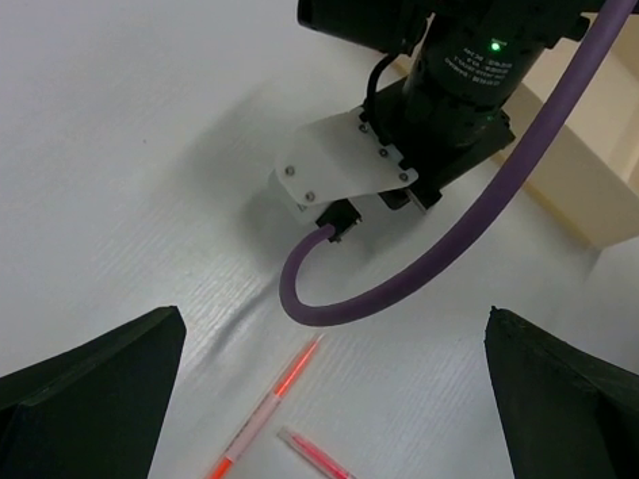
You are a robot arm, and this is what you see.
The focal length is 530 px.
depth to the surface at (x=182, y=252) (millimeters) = 362
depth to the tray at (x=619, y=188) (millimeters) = 392
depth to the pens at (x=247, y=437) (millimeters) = 337
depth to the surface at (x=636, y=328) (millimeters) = 461
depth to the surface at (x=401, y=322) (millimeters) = 394
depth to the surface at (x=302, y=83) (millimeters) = 427
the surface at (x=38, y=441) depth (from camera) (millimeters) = 85
